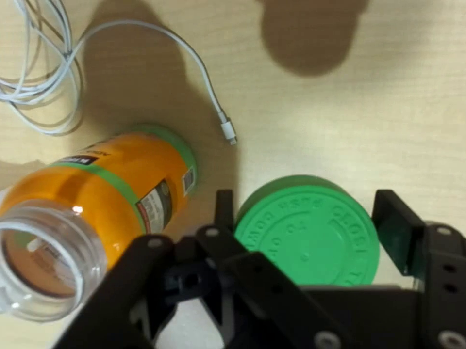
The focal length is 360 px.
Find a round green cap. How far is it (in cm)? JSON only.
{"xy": [312, 237], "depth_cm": 16.4}
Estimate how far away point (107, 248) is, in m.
0.202
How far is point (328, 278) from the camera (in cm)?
16.9
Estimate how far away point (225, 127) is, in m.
0.323
